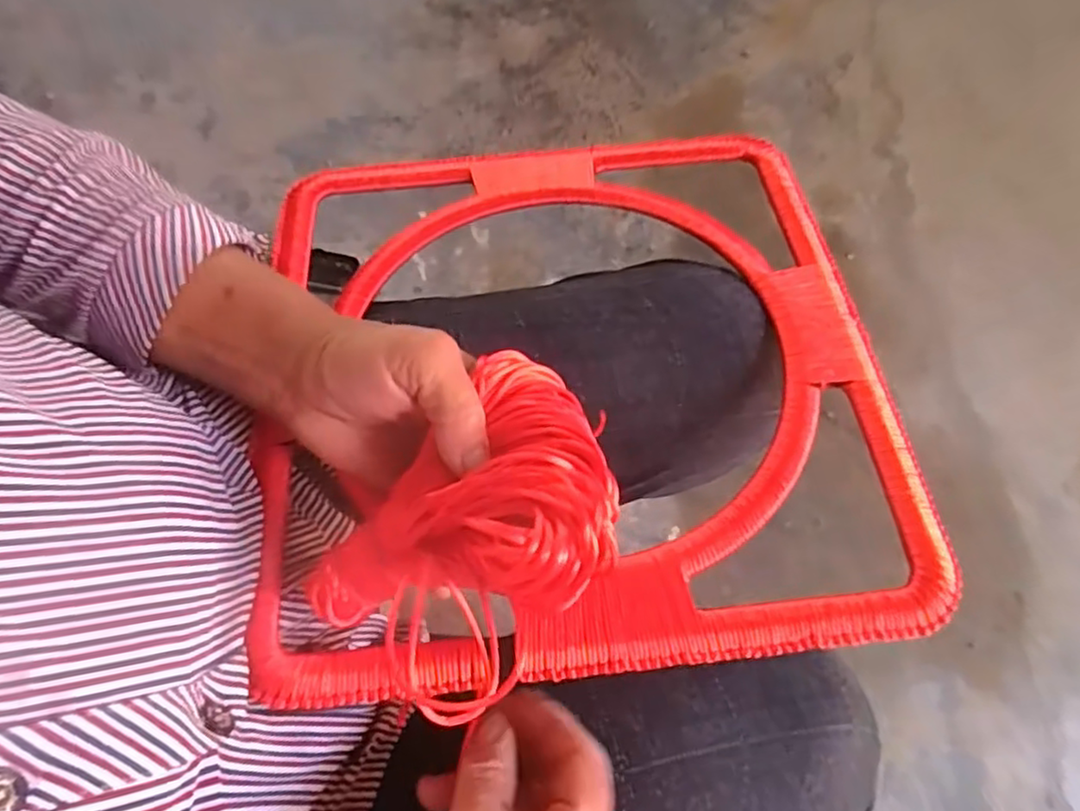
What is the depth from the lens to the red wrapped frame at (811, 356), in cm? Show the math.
Edge pixels: (261, 566), (960, 566)
Physical size parallel to the image plane ≈ 38.7 cm
Size in pixels = 960 − 261 = 699 px
Focal length ≈ 660 px
Depth = focal length × physical size ÷ size in pixels = 660 × 38.7 ÷ 699 = 36.5 cm
